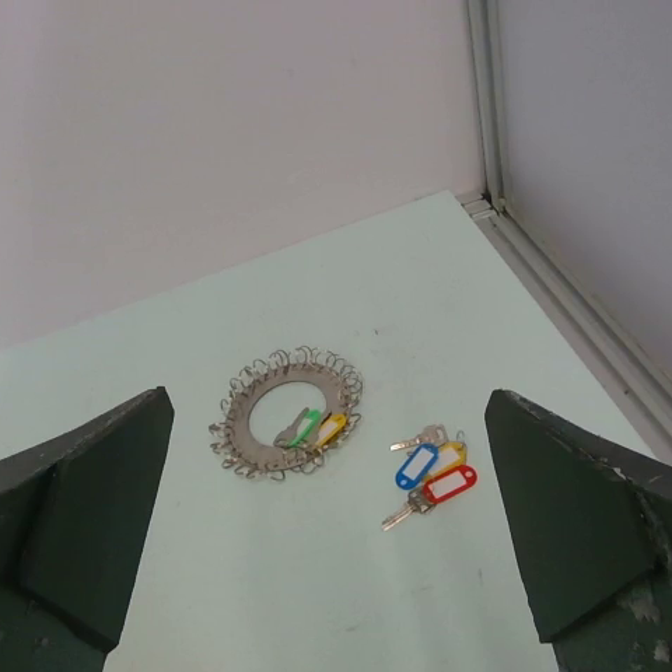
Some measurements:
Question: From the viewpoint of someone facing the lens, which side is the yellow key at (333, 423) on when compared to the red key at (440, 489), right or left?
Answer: right

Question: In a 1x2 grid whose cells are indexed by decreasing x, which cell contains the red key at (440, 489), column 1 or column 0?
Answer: column 0

